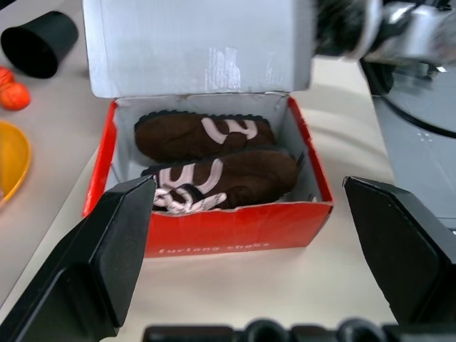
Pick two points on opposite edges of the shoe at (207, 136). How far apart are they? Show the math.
Actual size ≈ 14.9 cm
Edge pixels: (135, 136), (273, 136)
Apparent size = 273 - 135 = 138 px
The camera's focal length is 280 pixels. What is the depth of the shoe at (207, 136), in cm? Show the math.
Depth = focal length * actual size / apparent size = 280 * 14.9 / 138 = 30.2 cm
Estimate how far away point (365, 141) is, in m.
0.389
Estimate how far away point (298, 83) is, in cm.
29.0
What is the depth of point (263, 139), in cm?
30.2
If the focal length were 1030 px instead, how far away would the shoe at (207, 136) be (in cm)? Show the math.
Depth = focal length * actual size / apparent size = 1030 * 14.9 / 138 = 111.2 cm
